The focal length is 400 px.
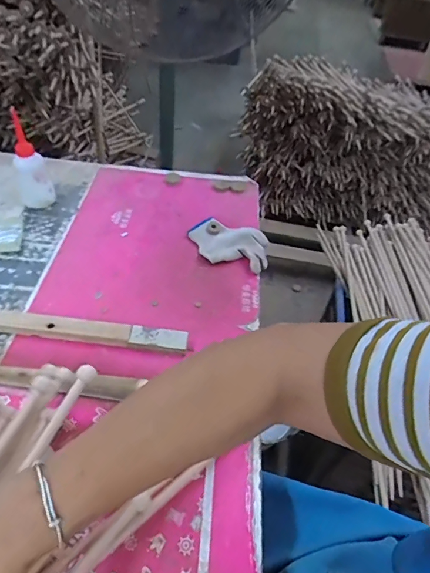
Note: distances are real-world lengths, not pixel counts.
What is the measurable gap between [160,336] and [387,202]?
131.1 cm

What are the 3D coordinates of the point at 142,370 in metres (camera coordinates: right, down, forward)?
(-0.102, 0.118, 0.558)

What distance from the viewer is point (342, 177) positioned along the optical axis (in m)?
1.604

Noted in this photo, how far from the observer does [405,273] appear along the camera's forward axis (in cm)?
100.8

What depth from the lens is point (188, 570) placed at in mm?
392

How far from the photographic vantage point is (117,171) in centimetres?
86.6

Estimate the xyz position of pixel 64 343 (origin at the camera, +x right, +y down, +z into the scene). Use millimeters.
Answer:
(-211, 80, 558)

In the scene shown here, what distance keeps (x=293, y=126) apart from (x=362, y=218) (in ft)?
1.552

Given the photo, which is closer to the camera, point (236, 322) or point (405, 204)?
point (236, 322)

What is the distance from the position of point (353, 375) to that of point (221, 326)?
374 millimetres

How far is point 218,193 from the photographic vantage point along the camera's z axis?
2.758 feet

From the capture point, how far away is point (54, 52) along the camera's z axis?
1057 mm

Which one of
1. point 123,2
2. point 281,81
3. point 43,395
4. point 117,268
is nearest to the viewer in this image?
point 43,395

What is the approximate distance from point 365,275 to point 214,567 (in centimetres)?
79.7

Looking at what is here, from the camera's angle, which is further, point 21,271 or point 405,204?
point 405,204

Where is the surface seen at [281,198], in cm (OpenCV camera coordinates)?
(28.3, -37.6, 168.4)

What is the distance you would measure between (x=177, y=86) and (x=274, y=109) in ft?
3.141

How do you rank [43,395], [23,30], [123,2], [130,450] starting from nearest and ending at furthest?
[130,450] < [43,395] < [23,30] < [123,2]

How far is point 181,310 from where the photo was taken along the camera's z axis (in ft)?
2.022

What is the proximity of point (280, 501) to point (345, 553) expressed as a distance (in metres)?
0.085

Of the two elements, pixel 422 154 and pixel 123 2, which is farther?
pixel 123 2

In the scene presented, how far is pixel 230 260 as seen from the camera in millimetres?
692

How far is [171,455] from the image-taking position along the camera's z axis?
275mm
